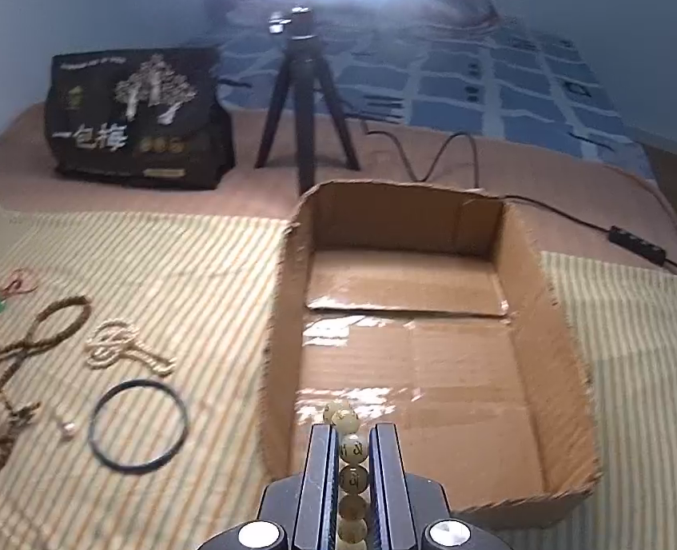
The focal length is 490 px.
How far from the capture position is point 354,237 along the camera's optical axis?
1.382 ft

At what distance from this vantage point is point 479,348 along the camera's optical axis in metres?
0.344

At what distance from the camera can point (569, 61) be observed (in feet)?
3.691

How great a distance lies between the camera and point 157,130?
48.8 cm

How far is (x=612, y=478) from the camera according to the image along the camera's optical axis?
264 mm

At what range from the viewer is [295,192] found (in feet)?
1.692

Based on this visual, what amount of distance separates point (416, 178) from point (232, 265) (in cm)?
23.9

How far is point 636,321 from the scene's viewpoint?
0.365 m

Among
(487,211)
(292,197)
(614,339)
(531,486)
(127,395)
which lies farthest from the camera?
(292,197)

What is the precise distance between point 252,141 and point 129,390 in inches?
15.28

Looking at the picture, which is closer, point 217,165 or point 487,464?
point 487,464

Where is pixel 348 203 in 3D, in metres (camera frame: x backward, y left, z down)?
(-0.404, -0.008, -0.059)

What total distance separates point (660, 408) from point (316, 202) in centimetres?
31.5

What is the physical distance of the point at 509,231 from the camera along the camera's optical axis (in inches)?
15.02

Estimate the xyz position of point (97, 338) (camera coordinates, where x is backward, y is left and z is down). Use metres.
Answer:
(-0.349, 0.188, 0.047)

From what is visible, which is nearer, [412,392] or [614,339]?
[412,392]

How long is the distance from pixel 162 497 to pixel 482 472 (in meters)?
0.192

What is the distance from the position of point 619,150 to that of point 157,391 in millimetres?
732

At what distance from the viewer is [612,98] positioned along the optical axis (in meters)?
1.484

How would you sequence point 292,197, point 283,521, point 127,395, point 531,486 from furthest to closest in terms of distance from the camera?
point 292,197, point 127,395, point 531,486, point 283,521

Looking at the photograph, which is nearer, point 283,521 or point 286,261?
point 283,521

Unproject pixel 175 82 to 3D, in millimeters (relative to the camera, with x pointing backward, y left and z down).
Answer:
(-473, 172, -205)

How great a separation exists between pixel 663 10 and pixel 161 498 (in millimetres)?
1851
